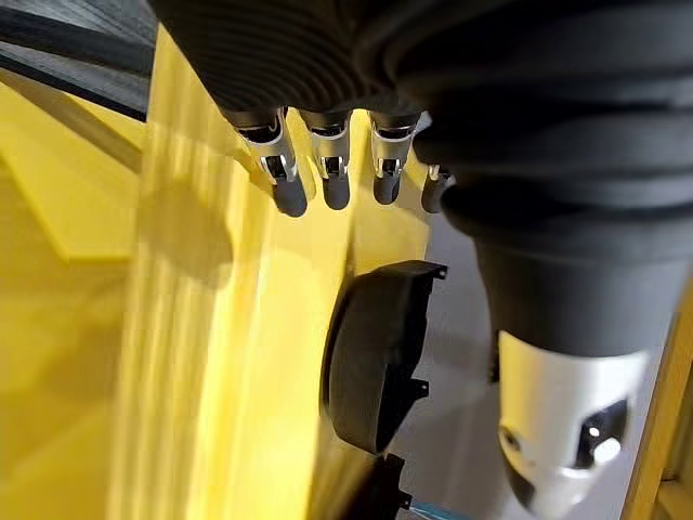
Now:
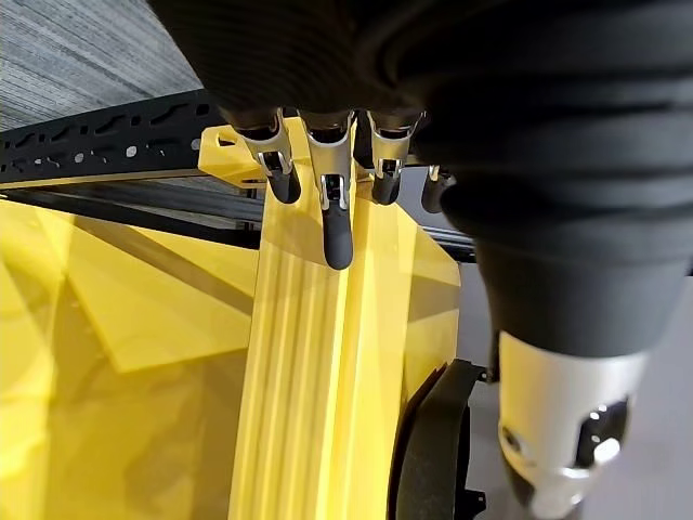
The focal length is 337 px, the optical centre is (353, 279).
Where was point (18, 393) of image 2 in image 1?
out of view
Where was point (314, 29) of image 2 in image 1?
on the gripper
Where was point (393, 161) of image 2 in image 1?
on the gripper
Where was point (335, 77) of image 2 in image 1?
on the gripper
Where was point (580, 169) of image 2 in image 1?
on the gripper
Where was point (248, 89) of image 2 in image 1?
on the gripper
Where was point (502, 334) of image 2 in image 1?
on the gripper
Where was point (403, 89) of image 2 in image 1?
on the gripper
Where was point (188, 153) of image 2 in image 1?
out of view
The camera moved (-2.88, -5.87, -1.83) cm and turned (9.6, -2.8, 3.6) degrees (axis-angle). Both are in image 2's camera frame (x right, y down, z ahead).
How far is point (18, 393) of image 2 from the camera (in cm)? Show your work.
In image 1: out of view, so can't triangulate
Estimated depth: about 28.3 cm
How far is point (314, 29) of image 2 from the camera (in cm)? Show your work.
In image 1: it moves with the camera, so can't triangulate
Estimated depth: about 5.8 cm
